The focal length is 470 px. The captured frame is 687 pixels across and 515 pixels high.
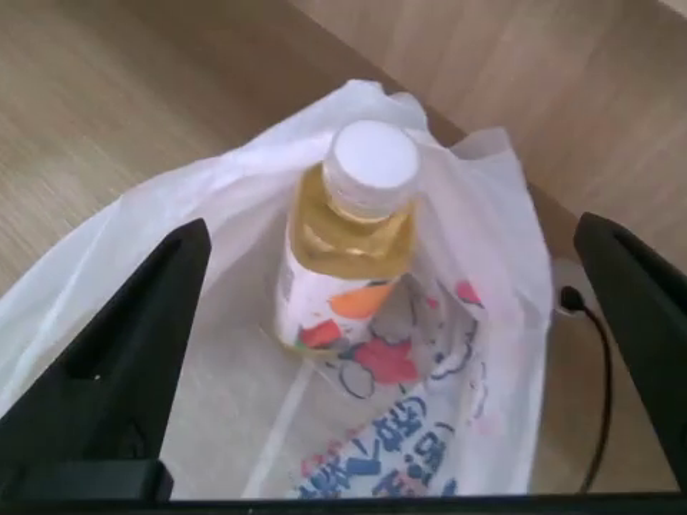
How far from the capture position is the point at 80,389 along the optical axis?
0.083m

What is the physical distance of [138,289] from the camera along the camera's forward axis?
0.103m

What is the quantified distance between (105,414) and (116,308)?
0.024 m

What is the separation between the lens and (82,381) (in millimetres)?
84

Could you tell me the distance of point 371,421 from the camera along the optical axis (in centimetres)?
31.2

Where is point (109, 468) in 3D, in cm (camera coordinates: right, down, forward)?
(-3.3, 3.0, 6.6)

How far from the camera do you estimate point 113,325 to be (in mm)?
97

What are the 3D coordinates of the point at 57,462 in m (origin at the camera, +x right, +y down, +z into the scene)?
(-0.042, 0.030, 0.069)

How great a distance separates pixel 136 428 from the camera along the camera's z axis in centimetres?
8.7

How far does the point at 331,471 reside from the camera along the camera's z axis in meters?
0.289

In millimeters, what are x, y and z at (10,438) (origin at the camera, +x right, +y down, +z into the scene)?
(-52, 28, 74)

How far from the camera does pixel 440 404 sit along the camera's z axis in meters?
0.320

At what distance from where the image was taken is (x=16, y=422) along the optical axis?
2.98 inches
